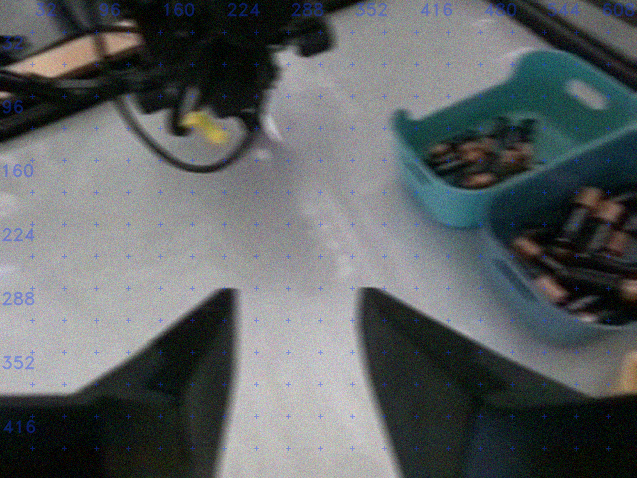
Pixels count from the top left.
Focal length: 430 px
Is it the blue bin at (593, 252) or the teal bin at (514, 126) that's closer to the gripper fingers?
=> blue bin
